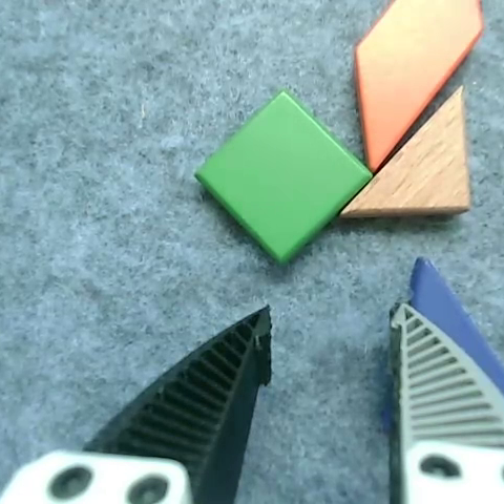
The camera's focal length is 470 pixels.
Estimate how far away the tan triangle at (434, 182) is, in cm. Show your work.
True span ~ 2.4 cm
Edges: (400, 150), (464, 211)
Span in the image = sqrt((464 - 400)**2 + (211 - 150)**2) = 88 px
Distance = focal length * true span / span in the image = 470 * 2.4 / 88 = 12.8 cm
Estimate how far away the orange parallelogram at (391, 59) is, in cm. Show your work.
True span ~ 2.5 cm
Edges: (364, 38), (435, 92)
Span in the image = sqrt((435 - 364)**2 + (92 - 38)**2) = 89 px
Distance = focal length * true span / span in the image = 470 * 2.5 / 89 = 13.2 cm
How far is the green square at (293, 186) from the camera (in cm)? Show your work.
True span ~ 3.5 cm
Edges: (238, 131), (328, 221)
Span in the image = sqrt((328 - 238)**2 + (221 - 131)**2) = 127 px
Distance = focal length * true span / span in the image = 470 * 3.5 / 127 = 13.0 cm
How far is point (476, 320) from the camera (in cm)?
13.2
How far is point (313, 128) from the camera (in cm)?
12.9
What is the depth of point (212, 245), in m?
0.14
